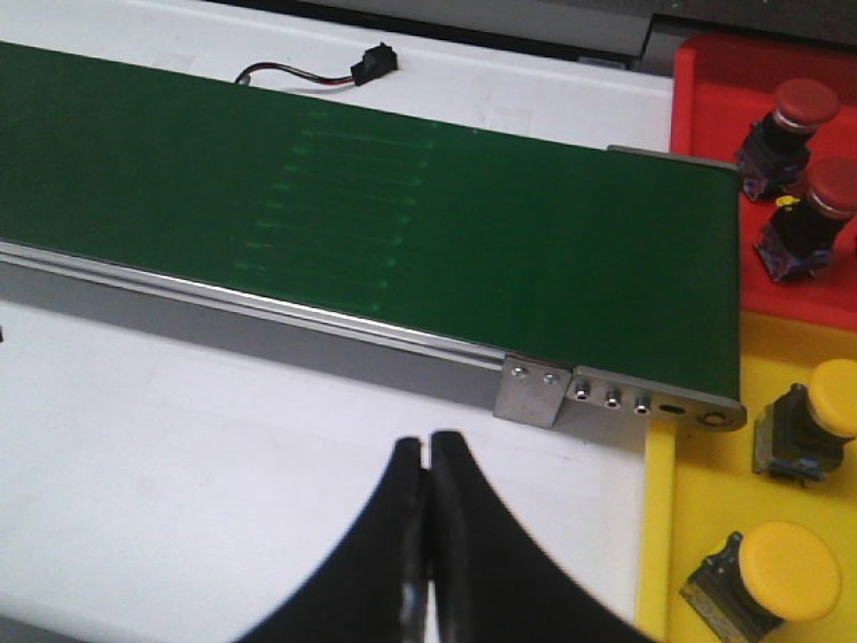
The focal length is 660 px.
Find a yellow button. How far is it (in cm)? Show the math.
Pixel: (790, 569)
Endpoints: (741, 571), (840, 571)
Size in the image = 840 - 741 = 99 px
True size ~ 3.7 cm
Depth = focal length * true size / size in the image = 660 * 3.7 / 99 = 24.7 cm
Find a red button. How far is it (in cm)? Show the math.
Pixel: (808, 101)
Endpoints: (777, 102), (838, 102)
Size in the image = 838 - 777 = 61 px
True size ~ 3.7 cm
Depth = focal length * true size / size in the image = 660 * 3.7 / 61 = 40.0 cm
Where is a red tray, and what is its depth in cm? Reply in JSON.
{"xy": [727, 74], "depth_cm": 51.9}
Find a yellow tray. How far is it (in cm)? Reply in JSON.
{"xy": [703, 492], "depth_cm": 35.0}
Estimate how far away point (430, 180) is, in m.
0.38
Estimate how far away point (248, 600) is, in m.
0.32
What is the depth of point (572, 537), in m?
0.34
